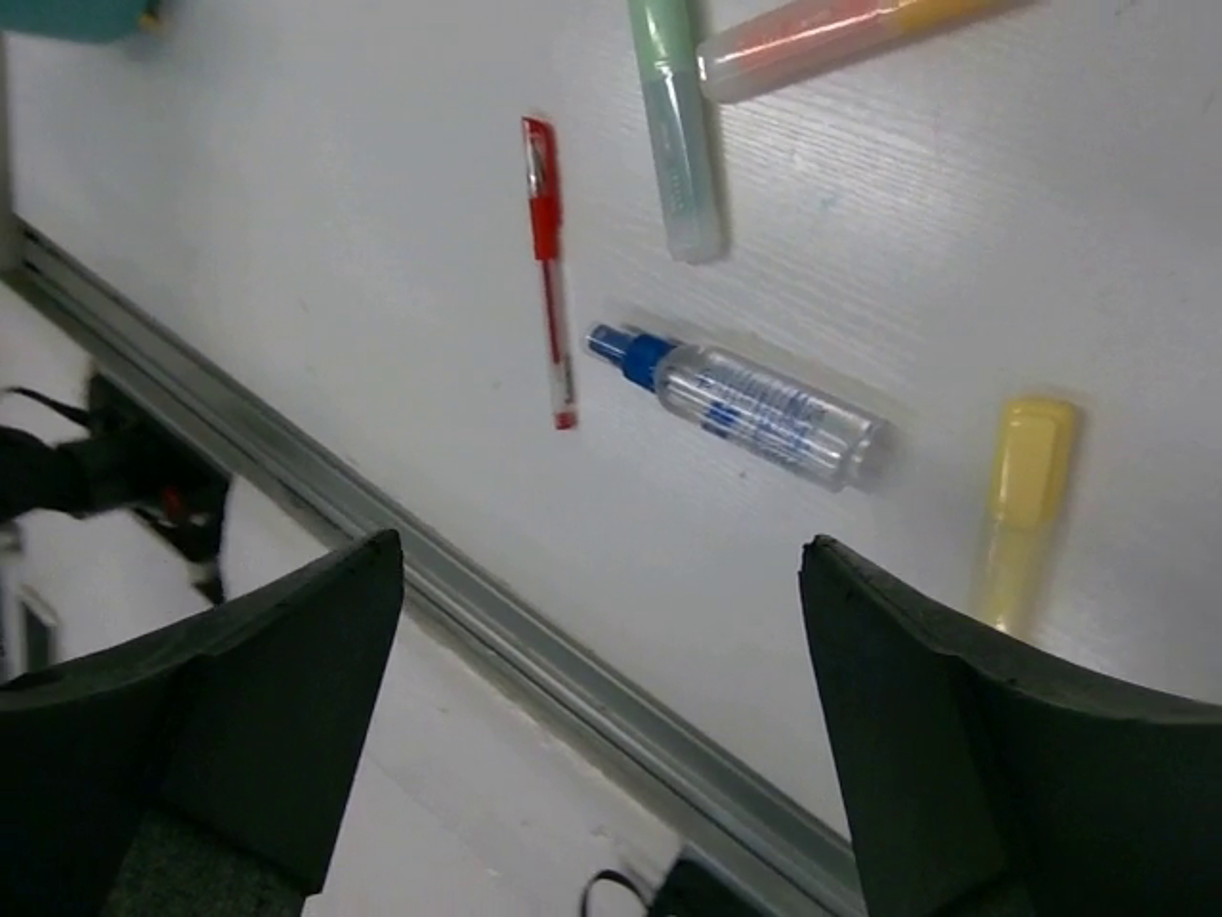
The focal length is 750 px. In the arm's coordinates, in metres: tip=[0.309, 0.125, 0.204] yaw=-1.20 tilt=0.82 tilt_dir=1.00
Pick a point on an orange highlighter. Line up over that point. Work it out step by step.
Orange highlighter: pixel (791, 42)
Going straight down, the gripper lands at: (857, 413)
Error right in the image ≈ -0.032 m
Error up in the image ≈ 0.136 m
Image right, in the arm's axes = (cos(yaw), sin(yaw)) = (cos(-1.20), sin(-1.20)) = (0.362, -0.932)
Image up, in the arm's axes = (-sin(yaw), cos(yaw)) = (0.932, 0.362)
Move = error right × image right + error up × image up = -0.032 × (0.362, -0.932) + 0.136 × (0.932, 0.362) = (0.115, 0.079) m
Goal = tip + move = (0.309, 0.125) + (0.115, 0.079) = (0.424, 0.204) m
Length of the move = √(0.115² + 0.079²) = 0.140 m
Lined up before moving (within 0.02 m)? 0.140 ≥ 0.02, so no
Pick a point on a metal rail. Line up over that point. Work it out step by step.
Metal rail: pixel (791, 864)
Going straight down, the gripper lands at: (857, 413)
Error right in the image ≈ -0.020 m
Error up in the image ≈ -0.234 m
Image right, in the arm's axes = (cos(yaw), sin(yaw)) = (cos(-1.20), sin(-1.20)) = (0.362, -0.932)
Image up, in the arm's axes = (-sin(yaw), cos(yaw)) = (0.932, 0.362)
Move = error right × image right + error up × image up = -0.020 × (0.362, -0.932) + (-0.234) × (0.932, 0.362) = (-0.225, -0.066) m
Goal = tip + move = (0.309, 0.125) + (-0.225, -0.066) = (0.084, 0.059) m
Length of the move = √((-0.225)² + (-0.066)²) = 0.234 m
Lined up before moving (within 0.02 m)? 0.234 ≥ 0.02, so no
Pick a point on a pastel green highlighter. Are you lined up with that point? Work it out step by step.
Pastel green highlighter: pixel (663, 39)
Going straight down, the gripper lands at: (857, 413)
Error right in the image ≈ -0.083 m
Error up in the image ≈ 0.144 m
Image right, in the arm's axes = (cos(yaw), sin(yaw)) = (cos(-1.20), sin(-1.20)) = (0.362, -0.932)
Image up, in the arm's axes = (-sin(yaw), cos(yaw)) = (0.932, 0.362)
Move = error right × image right + error up × image up = -0.083 × (0.362, -0.932) + 0.144 × (0.932, 0.362) = (0.104, 0.129) m
Goal = tip + move = (0.309, 0.125) + (0.104, 0.129) = (0.413, 0.254) m
Length of the move = √(0.104² + 0.129²) = 0.166 m
Lined up (within 0.02 m)? 0.166 ≥ 0.02, so no
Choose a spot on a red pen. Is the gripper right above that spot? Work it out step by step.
Red pen: pixel (537, 132)
Going straight down, the gripper lands at: (857, 413)
Error right in the image ≈ -0.156 m
Error up in the image ≈ 0.117 m
Image right, in the arm's axes = (cos(yaw), sin(yaw)) = (cos(-1.20), sin(-1.20)) = (0.362, -0.932)
Image up, in the arm's axes = (-sin(yaw), cos(yaw)) = (0.932, 0.362)
Move = error right × image right + error up × image up = -0.156 × (0.362, -0.932) + 0.117 × (0.932, 0.362) = (0.053, 0.188) m
Goal = tip + move = (0.309, 0.125) + (0.053, 0.188) = (0.362, 0.313) m
Length of the move = √(0.053² + 0.188²) = 0.195 m
Lined up (within 0.02 m)? 0.195 ≥ 0.02, so no
